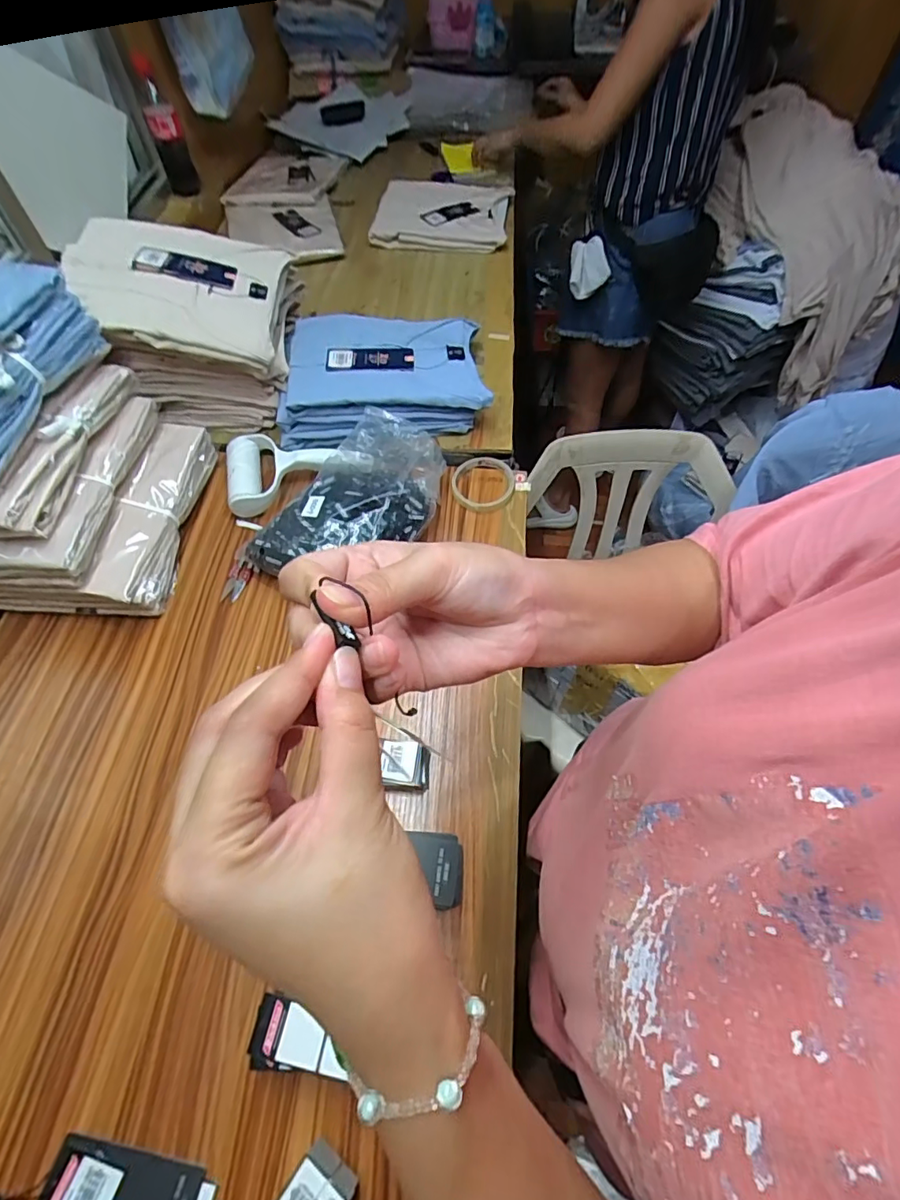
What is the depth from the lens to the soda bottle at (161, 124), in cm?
92.5
